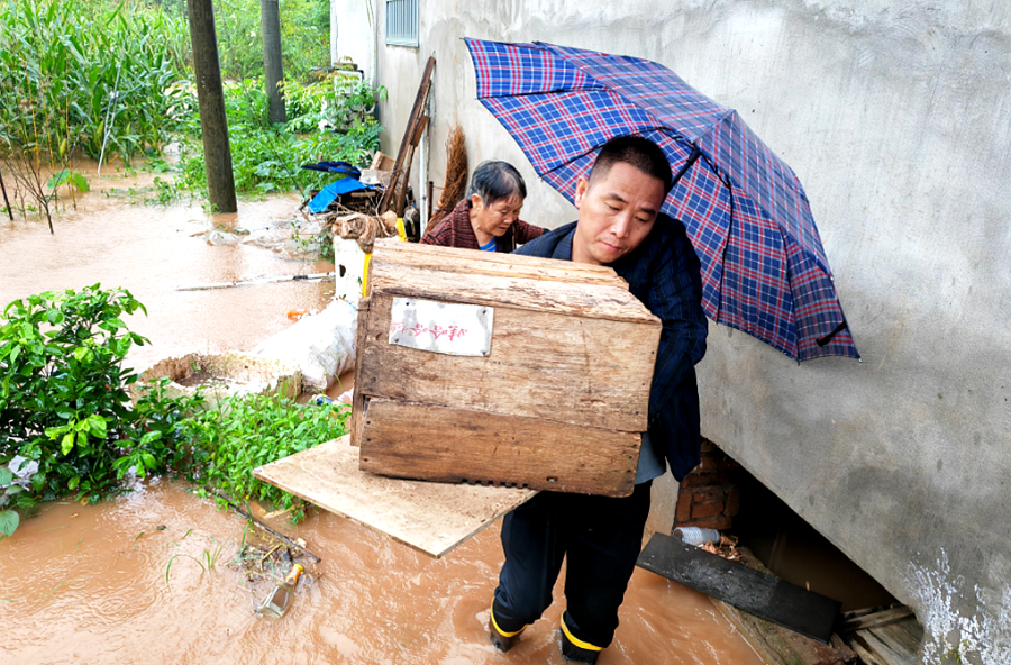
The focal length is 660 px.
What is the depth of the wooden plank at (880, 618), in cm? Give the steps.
Edges: (840, 624), (913, 612)
Real size ≈ 25.6 cm
Size in pixels = √((913 - 840)² + (624 - 612)²) = 74 px
Depth = focal length · real size / size in pixels = 660 · 25.6 / 74 = 228.3 cm
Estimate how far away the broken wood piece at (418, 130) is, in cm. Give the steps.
Edges: (426, 115), (412, 145)
Real size ≈ 35.4 cm
Size in pixels = √((426 - 412)² + (145 - 115)²) = 33 px
Depth = focal length · real size / size in pixels = 660 · 35.4 / 33 = 708.0 cm
